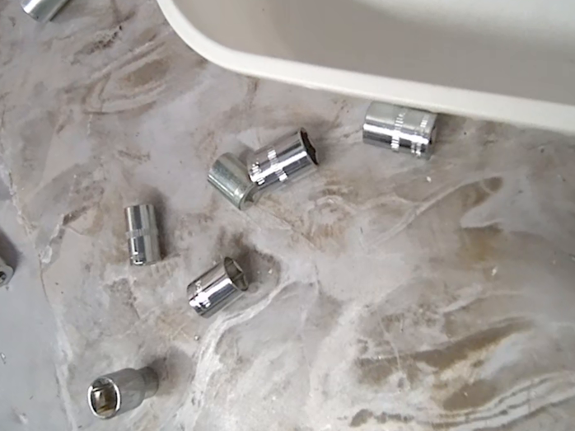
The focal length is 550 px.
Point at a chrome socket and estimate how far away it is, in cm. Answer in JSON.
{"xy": [212, 292], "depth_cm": 22.6}
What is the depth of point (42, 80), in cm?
28.2
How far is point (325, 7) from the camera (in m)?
0.227
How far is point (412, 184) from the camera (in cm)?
21.5
